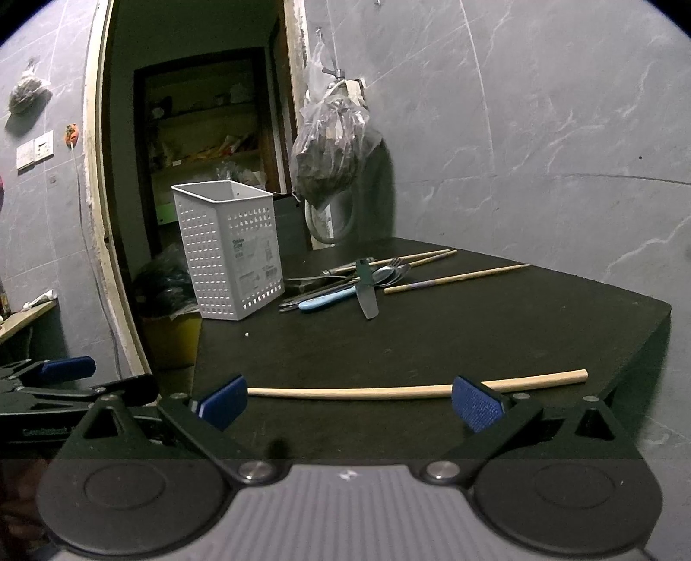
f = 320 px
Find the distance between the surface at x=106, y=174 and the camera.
Approximately 78.7 cm.

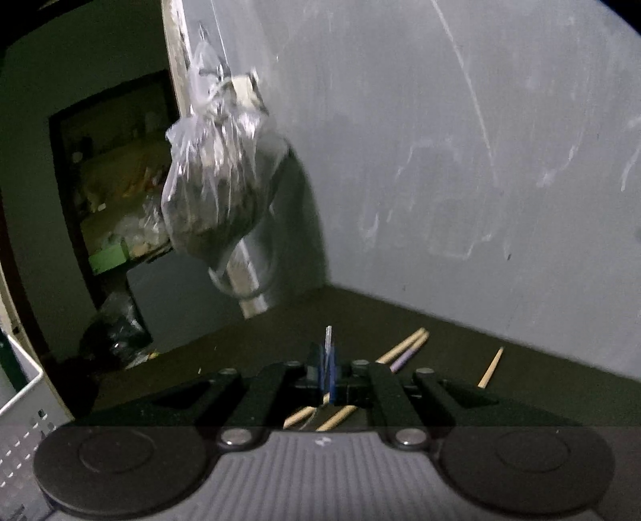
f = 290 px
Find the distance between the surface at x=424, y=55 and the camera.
Approximately 20.9 cm.

